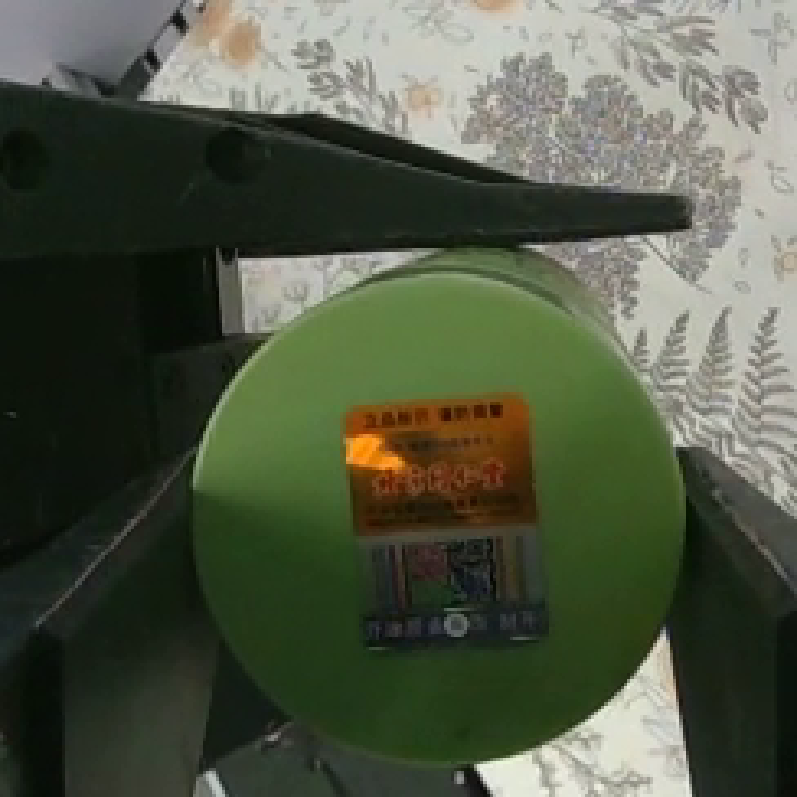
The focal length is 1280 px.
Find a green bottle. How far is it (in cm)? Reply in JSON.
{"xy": [432, 481], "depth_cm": 12.5}
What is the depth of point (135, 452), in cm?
19.5
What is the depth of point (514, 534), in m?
0.12
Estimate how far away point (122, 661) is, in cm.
10.2
